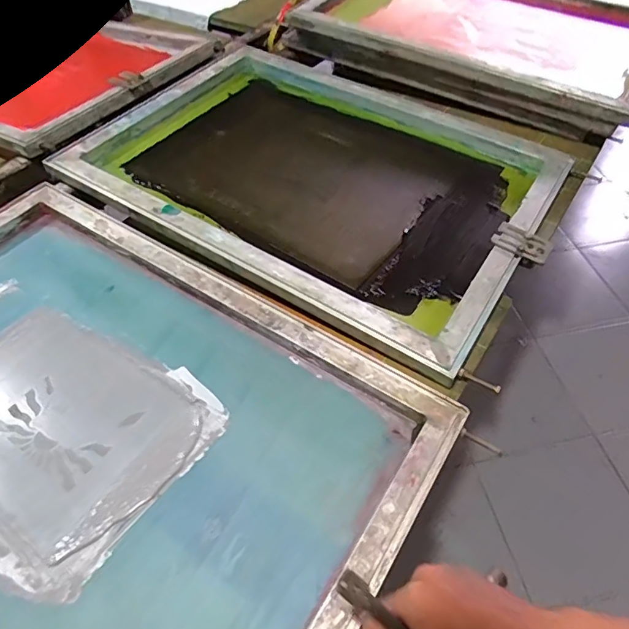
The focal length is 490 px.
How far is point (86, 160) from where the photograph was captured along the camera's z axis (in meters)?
0.872

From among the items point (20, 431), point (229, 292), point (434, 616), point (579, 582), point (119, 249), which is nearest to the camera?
point (434, 616)

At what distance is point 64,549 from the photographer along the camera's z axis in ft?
1.559

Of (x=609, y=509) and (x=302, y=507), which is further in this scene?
(x=609, y=509)

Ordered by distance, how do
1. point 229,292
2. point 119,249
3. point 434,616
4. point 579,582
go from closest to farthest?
point 434,616, point 229,292, point 119,249, point 579,582

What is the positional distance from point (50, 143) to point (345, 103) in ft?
1.958

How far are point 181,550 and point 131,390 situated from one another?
0.659 ft

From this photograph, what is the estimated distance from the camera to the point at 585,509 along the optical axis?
58.80 inches

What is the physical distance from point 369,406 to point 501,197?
49.6cm

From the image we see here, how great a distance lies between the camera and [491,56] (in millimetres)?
1108

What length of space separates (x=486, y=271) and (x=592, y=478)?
1.207 meters

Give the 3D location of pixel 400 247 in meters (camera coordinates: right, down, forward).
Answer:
(0.134, -0.104, 0.753)

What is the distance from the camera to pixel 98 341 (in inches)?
25.01

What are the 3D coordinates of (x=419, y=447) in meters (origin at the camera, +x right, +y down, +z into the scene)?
(0.112, 0.143, 0.519)

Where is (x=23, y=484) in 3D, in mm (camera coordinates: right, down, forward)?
(-309, 181, 516)

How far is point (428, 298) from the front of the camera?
0.692m

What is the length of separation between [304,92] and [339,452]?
0.862 meters

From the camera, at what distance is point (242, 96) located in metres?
1.072

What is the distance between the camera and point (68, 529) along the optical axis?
0.487m

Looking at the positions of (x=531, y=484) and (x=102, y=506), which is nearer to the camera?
(x=102, y=506)

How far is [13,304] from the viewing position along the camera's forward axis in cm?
68.4

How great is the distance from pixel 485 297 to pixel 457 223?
18.0 centimetres

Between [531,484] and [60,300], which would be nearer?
[60,300]
